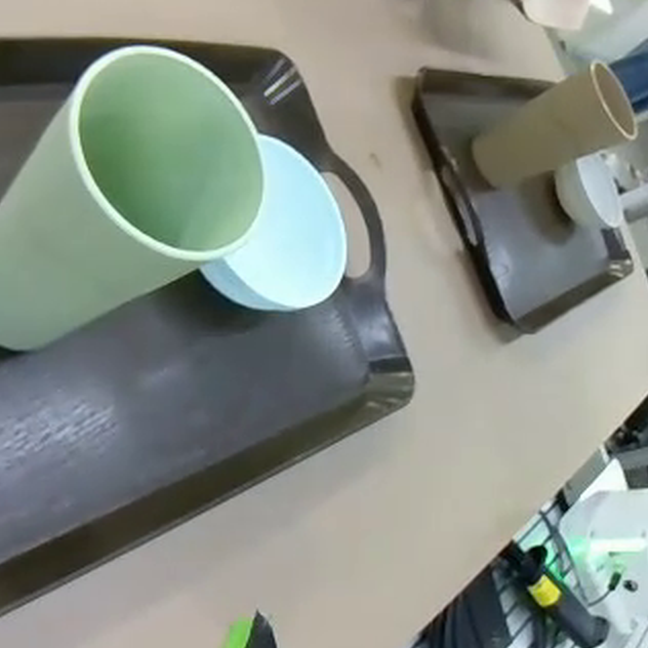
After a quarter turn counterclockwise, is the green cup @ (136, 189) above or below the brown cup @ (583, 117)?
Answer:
below
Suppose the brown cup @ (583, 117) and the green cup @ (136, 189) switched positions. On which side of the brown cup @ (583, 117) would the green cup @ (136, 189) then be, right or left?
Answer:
right
